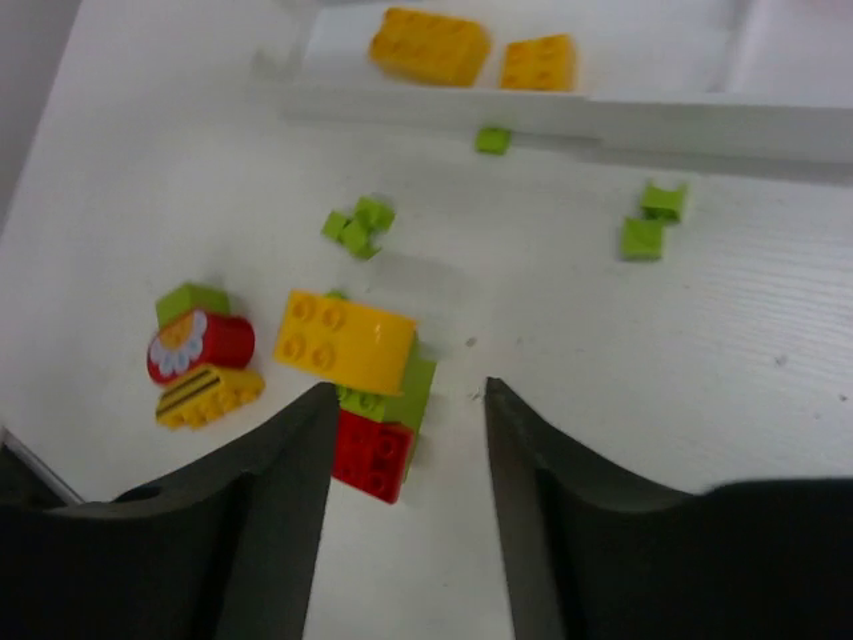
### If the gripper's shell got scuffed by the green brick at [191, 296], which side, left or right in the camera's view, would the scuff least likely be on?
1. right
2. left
1.

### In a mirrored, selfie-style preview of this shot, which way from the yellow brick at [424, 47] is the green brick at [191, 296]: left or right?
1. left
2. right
2.

